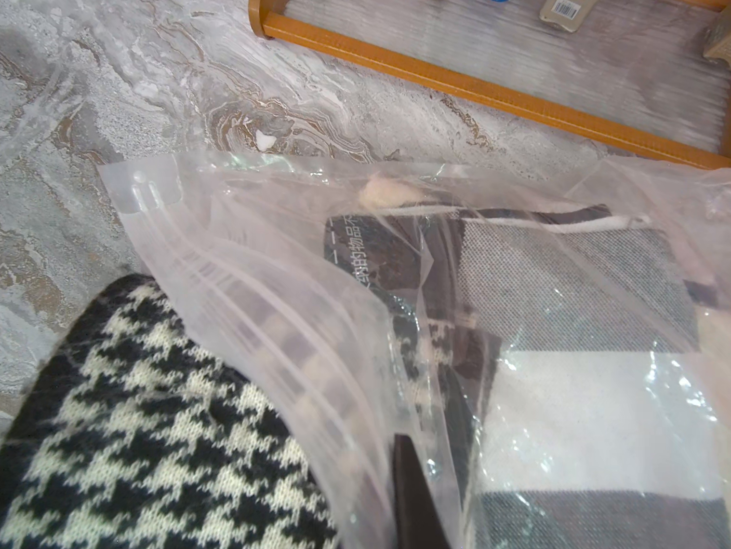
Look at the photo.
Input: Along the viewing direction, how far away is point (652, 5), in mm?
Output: Around 328mm.
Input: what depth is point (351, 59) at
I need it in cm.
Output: Around 31.7cm.
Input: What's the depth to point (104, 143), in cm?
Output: Around 34.2cm.
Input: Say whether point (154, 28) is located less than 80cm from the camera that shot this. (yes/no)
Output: Yes.
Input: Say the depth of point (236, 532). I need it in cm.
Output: Around 17.0cm.
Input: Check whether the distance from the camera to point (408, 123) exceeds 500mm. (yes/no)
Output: No.
